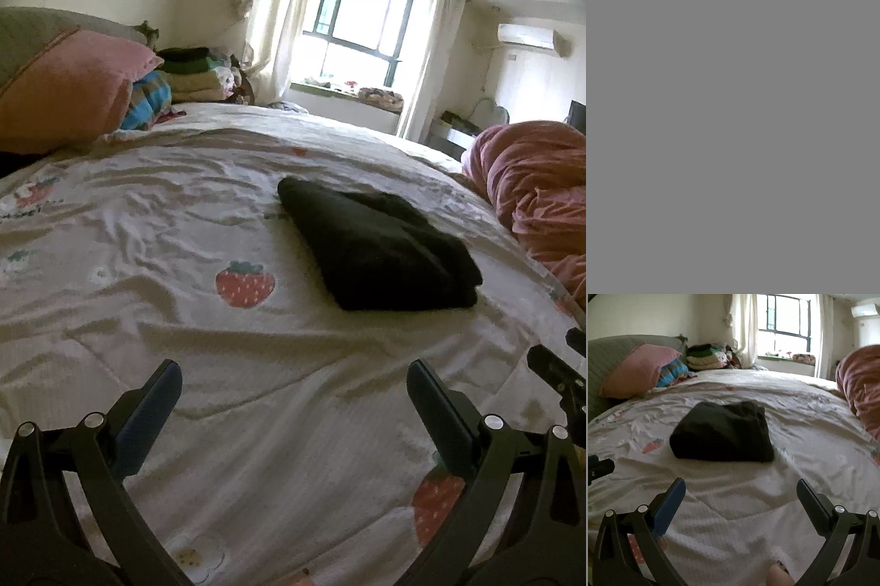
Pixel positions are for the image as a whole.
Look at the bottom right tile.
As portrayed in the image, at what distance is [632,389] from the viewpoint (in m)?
0.63

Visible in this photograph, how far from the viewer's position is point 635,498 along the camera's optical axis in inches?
6.49

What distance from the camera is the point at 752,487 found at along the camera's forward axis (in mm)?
190

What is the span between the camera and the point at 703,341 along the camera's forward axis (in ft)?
7.51

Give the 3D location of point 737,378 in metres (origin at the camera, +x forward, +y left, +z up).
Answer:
(1.061, -0.023, 0.507)

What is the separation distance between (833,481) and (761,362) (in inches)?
112.53

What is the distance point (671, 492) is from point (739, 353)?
277.6 cm

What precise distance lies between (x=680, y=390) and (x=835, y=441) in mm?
752

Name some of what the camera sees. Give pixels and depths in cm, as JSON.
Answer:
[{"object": "pink pillow", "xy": [639, 370], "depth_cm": 62.1}]

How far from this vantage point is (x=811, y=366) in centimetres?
228.8

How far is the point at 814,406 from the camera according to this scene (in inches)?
19.24

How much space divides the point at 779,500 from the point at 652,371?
0.90 meters

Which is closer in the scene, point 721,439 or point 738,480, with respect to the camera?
point 738,480

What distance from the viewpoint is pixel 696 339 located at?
2.22m

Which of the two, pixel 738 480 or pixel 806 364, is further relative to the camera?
pixel 806 364

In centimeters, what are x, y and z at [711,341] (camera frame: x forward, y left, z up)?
(228.0, 49.1, 202.0)

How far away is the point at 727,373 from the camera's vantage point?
1348 millimetres

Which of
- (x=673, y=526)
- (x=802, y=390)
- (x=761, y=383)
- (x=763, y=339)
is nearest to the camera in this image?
(x=673, y=526)
